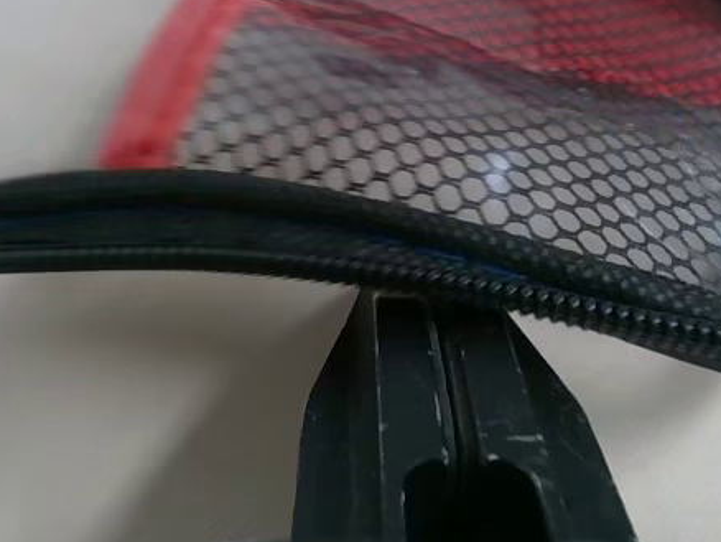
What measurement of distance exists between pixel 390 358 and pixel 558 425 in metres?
0.018

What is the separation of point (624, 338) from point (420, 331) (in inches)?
0.93

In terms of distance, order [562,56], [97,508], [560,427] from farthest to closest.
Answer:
[562,56] → [97,508] → [560,427]

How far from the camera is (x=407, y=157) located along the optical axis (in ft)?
0.320

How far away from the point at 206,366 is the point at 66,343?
0.023m

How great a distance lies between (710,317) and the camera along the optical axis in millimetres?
72

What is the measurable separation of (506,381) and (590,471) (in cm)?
1.2

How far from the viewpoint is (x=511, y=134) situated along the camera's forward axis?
106 millimetres

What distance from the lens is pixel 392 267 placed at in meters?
0.070

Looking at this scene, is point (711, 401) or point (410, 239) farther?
point (711, 401)

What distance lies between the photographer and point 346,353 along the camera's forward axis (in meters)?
0.073

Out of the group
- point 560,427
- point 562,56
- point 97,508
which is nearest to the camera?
point 560,427

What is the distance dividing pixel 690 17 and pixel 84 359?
14.3 cm

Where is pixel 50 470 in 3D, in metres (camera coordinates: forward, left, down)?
(0.097, 0.046, 0.030)

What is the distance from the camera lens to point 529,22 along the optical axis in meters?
0.138

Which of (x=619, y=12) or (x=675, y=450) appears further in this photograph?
(x=619, y=12)

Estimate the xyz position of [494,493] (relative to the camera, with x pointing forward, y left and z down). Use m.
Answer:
(0.062, -0.013, 0.021)

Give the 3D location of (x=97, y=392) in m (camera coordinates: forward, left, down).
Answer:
(0.101, 0.041, 0.019)

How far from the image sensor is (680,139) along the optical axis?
118mm

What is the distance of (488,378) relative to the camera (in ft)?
0.221

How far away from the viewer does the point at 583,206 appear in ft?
0.321

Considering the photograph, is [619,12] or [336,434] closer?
[336,434]
